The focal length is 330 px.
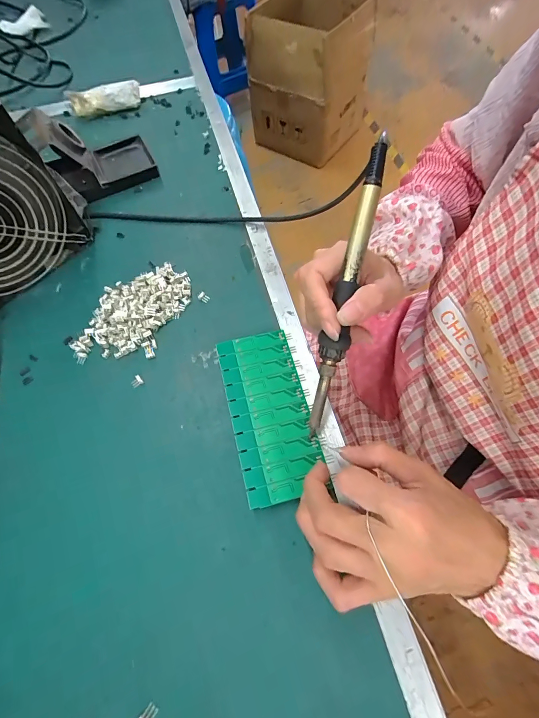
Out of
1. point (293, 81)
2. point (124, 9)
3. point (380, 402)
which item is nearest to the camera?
point (380, 402)

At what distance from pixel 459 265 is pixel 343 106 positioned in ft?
5.092

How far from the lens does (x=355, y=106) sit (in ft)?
5.066

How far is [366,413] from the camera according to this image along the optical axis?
1.337 feet

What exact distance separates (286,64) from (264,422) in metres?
1.716

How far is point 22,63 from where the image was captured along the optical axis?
547 mm

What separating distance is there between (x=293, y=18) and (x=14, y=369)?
5.914 feet

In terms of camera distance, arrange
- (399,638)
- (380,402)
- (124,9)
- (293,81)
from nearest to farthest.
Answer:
(399,638) → (380,402) → (124,9) → (293,81)

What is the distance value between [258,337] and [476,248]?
18.9cm

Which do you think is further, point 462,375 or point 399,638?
point 462,375

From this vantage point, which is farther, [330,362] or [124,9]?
[124,9]

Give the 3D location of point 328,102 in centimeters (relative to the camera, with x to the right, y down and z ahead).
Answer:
(23.6, -102.3, 132.5)

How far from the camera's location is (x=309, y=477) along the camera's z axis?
0.229 meters

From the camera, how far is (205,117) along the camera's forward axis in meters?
0.458

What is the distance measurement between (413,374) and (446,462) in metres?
0.100

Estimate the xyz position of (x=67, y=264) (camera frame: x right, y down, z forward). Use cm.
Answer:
(-21.8, -10.2, 35.8)

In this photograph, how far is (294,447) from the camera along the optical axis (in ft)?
0.840

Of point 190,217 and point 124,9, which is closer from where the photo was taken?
point 190,217

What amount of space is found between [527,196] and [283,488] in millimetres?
264

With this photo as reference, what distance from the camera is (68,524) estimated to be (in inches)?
9.96

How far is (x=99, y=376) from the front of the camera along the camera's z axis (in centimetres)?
30.1

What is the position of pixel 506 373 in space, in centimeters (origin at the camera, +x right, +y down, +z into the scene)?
(17.6, 1.1, 24.7)

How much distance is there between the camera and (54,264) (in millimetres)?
352
